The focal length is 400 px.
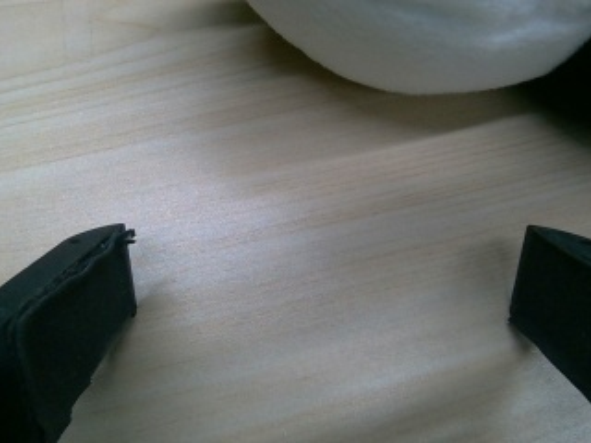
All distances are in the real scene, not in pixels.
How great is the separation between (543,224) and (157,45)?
0.14m

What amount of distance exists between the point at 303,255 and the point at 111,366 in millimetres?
53

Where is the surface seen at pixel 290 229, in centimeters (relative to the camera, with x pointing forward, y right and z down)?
(10.8, -0.1, 0.2)

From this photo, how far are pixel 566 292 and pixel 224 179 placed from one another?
0.278 feet

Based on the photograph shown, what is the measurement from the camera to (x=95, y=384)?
0.295 feet

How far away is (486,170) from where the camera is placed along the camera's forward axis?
0.388 feet

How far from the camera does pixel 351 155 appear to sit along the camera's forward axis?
4.70 inches

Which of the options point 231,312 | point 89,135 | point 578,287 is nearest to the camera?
point 578,287

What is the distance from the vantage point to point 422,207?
4.42 inches

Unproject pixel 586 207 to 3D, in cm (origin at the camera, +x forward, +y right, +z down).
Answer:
(11.3, 8.2, -0.4)

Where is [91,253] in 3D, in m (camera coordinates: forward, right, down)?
(0.073, -0.038, 0.006)

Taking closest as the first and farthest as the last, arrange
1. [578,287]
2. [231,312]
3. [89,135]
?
1. [578,287]
2. [231,312]
3. [89,135]

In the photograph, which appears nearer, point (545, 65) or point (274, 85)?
point (545, 65)

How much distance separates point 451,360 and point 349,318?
0.083ft

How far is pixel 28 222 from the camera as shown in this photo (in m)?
0.11

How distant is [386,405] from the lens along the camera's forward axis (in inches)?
3.52

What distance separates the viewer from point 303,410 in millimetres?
89

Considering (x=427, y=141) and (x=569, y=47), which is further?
(x=427, y=141)

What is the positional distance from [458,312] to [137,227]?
0.281 feet

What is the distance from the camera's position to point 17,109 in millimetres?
124

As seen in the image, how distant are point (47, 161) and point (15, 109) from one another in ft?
0.08

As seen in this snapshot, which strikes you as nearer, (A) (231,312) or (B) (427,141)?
(A) (231,312)

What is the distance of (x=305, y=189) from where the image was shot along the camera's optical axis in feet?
0.37

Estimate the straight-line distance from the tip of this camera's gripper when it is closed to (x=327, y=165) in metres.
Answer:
0.02

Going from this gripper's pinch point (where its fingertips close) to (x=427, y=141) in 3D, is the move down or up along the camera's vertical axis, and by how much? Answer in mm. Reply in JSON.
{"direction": "up", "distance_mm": 32}

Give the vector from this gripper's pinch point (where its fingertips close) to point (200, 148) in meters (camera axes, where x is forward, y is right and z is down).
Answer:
(0.006, -0.036, -0.029)

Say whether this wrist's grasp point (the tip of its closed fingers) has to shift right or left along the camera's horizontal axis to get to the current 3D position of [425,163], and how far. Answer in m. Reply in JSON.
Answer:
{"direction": "right", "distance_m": 0.031}
